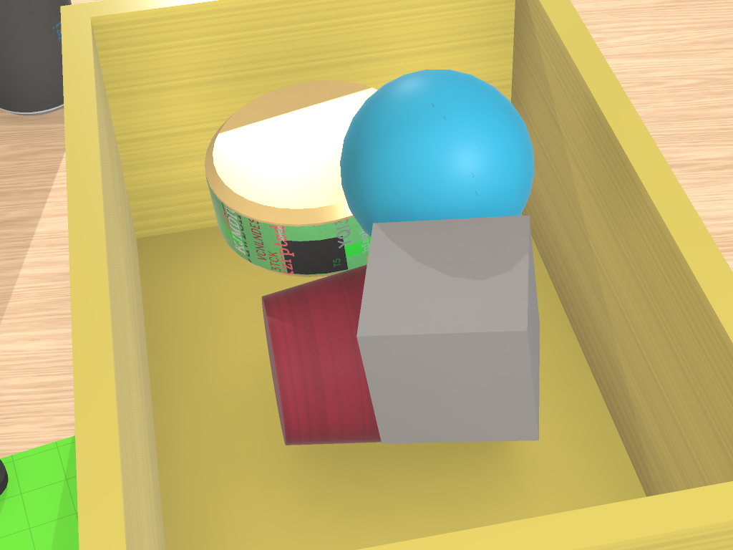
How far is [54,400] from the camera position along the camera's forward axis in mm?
539

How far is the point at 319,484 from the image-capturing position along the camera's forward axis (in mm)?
495

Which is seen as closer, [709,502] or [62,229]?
[709,502]

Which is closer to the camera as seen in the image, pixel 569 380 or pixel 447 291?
pixel 447 291

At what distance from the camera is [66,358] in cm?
55.6

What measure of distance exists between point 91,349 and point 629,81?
0.394 m

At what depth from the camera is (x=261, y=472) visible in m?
0.500

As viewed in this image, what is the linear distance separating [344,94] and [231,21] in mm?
60

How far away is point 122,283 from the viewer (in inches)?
18.38

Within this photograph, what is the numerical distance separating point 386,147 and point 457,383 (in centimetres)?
8.2

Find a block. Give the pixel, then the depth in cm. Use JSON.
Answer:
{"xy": [452, 331], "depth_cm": 38.3}

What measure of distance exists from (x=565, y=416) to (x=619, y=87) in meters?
0.130

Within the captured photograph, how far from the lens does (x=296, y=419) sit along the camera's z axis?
0.463m

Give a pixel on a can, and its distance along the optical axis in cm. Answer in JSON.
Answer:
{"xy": [288, 180], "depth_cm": 48.8}

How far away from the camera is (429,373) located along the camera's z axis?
0.396 meters

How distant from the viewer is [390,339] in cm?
38.7

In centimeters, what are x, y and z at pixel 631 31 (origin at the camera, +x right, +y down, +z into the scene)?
(14.7, -13.5, 72.7)

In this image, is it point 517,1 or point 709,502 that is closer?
point 709,502

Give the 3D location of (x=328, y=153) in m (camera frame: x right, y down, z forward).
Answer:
(-0.014, -0.046, 0.497)
